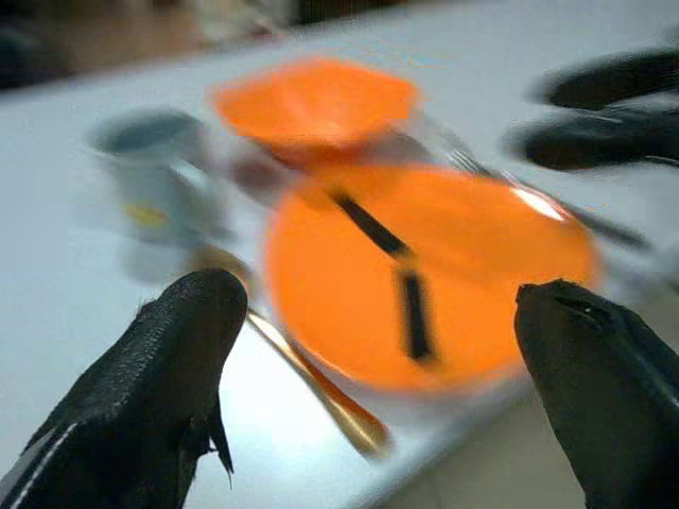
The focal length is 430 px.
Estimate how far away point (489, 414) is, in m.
0.230
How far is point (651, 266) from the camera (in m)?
0.315
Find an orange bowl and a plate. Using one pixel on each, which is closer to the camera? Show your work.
Orange bowl: pixel (312, 108), depth: about 46.0 cm
Plate: pixel (406, 310), depth: about 28.0 cm
Depths: 28.0 < 46.0
Closer to the camera: plate
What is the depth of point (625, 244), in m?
0.331
